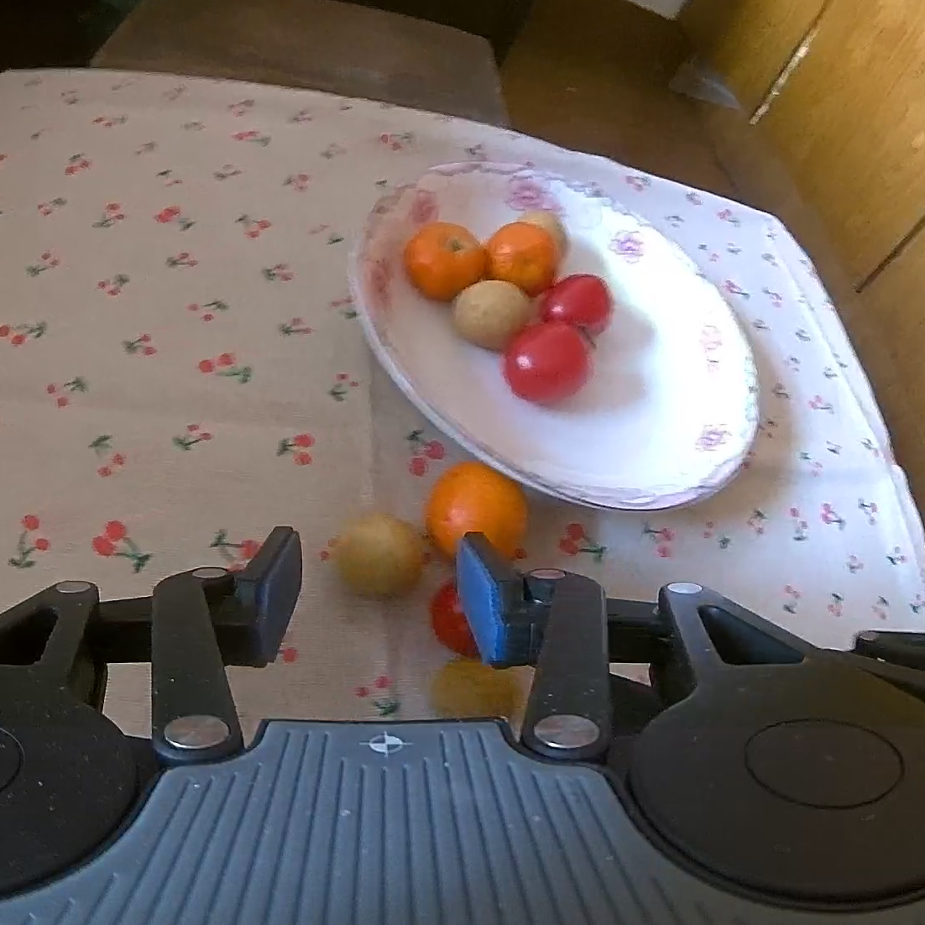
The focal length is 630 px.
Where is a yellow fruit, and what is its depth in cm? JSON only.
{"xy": [472, 687], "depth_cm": 17.3}
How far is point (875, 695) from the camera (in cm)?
5.2
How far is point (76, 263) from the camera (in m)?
0.232
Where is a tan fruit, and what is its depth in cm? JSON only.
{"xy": [379, 554], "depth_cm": 18.2}
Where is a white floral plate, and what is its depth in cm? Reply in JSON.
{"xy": [656, 389], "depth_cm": 26.5}
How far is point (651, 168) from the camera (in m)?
0.922
